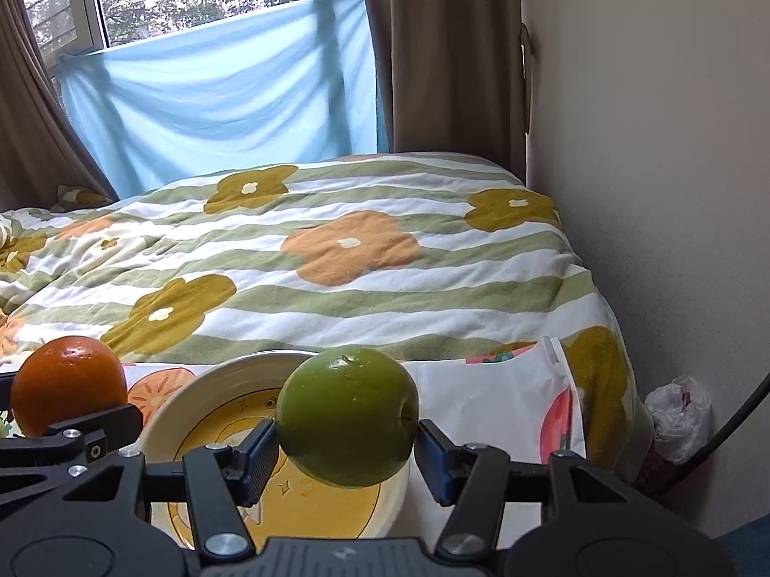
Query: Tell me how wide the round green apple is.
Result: 4.6 cm
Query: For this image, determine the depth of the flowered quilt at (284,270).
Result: 79.1 cm
